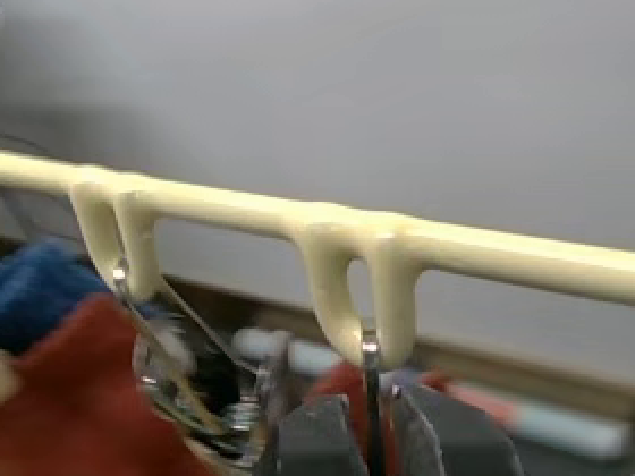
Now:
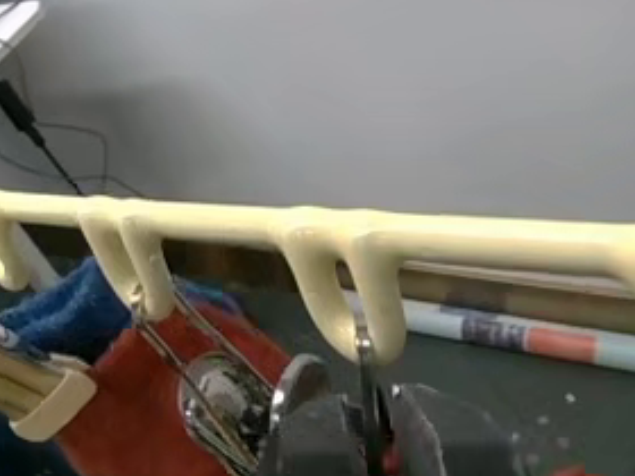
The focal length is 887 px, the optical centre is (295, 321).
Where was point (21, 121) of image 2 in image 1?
out of view
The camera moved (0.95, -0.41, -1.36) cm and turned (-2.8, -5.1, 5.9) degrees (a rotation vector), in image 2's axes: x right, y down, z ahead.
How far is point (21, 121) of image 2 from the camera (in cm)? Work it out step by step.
Match in image 1: out of view, so can't triangulate
Depth ~ 105.8 cm
